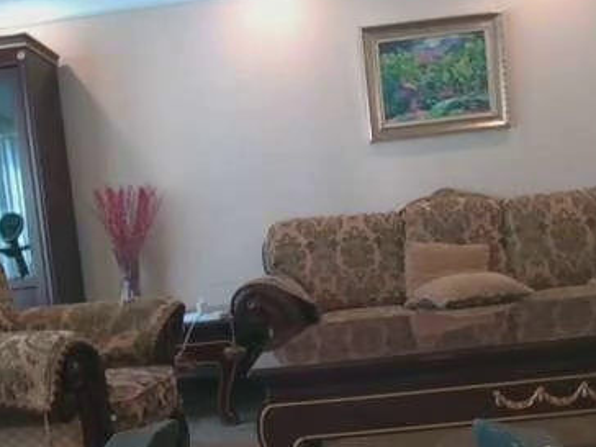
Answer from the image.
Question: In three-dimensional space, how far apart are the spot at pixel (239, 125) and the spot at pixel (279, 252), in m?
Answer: 0.85 m.

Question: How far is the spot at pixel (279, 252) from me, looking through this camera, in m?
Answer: 3.50 m.

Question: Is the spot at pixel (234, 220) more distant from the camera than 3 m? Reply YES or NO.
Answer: YES.

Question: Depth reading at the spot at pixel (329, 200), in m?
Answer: 3.81 m.

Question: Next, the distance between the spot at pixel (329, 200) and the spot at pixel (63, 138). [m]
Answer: 1.61 m.

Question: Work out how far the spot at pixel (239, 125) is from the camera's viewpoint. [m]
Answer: 3.86 m.

